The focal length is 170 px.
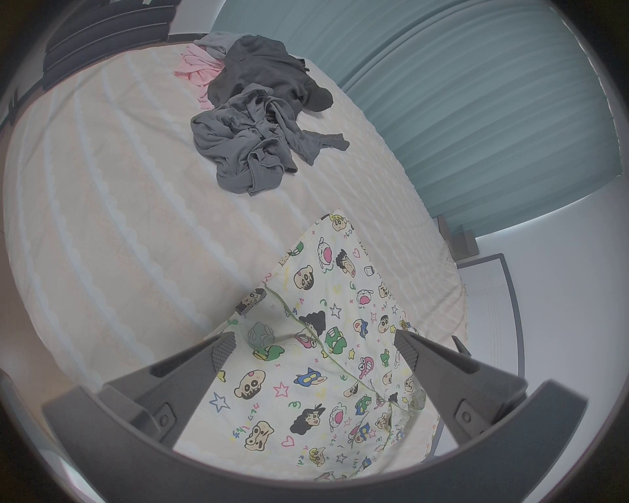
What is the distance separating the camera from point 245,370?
180mm

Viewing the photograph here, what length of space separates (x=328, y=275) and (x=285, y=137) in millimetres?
306

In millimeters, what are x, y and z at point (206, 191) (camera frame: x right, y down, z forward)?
(-159, -90, 215)

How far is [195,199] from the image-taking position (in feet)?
0.67

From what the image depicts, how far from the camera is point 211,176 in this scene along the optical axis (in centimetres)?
22.5

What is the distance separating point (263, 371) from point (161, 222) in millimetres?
237

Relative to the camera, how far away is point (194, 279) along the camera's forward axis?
18.1cm

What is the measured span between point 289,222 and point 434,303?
72.4 centimetres

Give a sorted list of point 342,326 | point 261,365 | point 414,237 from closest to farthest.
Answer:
point 261,365 → point 342,326 → point 414,237

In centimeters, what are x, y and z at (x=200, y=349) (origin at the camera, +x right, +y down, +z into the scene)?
(-5.1, 4.4, 6.1)

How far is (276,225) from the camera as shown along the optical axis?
274 mm

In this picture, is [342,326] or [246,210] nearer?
[246,210]

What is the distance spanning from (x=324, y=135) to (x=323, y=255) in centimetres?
38.5

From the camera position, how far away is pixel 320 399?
22.5 cm

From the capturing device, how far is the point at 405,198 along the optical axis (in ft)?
2.54

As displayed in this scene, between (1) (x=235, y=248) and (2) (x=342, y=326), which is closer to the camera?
(1) (x=235, y=248)

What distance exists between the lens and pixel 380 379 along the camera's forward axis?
318 millimetres

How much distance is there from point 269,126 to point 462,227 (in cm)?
182.7

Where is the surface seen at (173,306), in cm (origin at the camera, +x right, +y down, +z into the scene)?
(-16.3, 6.4, 15.6)

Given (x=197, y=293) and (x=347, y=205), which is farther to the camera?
(x=347, y=205)

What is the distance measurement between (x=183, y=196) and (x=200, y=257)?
9.2cm

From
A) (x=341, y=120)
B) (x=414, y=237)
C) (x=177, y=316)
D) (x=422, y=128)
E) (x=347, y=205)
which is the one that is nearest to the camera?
(x=177, y=316)

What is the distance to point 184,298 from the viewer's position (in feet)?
0.55
